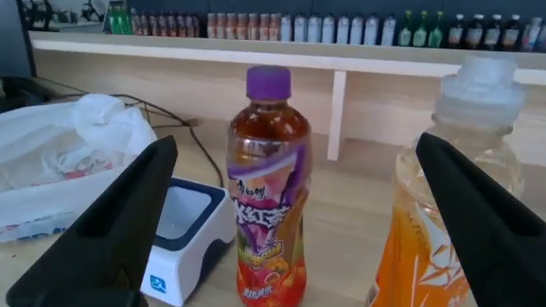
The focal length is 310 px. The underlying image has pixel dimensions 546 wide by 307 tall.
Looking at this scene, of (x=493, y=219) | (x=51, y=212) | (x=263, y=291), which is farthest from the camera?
(x=51, y=212)

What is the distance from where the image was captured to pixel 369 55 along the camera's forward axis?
18.93 inches

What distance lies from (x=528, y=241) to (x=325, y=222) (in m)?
0.334

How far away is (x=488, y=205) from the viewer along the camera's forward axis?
8.5cm

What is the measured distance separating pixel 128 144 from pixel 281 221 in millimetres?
330

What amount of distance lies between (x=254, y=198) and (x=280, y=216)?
0.083 ft

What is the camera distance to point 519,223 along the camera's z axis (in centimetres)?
7.9

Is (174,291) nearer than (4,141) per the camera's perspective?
Yes

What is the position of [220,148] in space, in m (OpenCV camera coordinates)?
(-0.101, -0.008, 0.597)

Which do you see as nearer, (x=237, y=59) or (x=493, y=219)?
(x=493, y=219)

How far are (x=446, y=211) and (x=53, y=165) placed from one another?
2.065 ft

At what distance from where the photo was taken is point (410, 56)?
0.481m

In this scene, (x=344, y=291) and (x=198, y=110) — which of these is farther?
(x=198, y=110)

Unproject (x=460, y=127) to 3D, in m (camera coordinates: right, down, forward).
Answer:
(0.094, -0.013, 0.153)

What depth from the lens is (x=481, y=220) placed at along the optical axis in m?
0.082

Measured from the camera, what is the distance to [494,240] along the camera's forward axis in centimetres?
7.7

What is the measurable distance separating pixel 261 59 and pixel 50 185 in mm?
361

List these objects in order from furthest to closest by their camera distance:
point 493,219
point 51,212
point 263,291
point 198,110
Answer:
point 198,110 > point 51,212 > point 263,291 > point 493,219

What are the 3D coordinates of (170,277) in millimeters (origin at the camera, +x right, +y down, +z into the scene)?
(-88, 107, 264)

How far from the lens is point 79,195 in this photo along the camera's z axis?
1.304ft

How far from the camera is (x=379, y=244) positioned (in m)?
0.363

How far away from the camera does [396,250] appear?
168mm
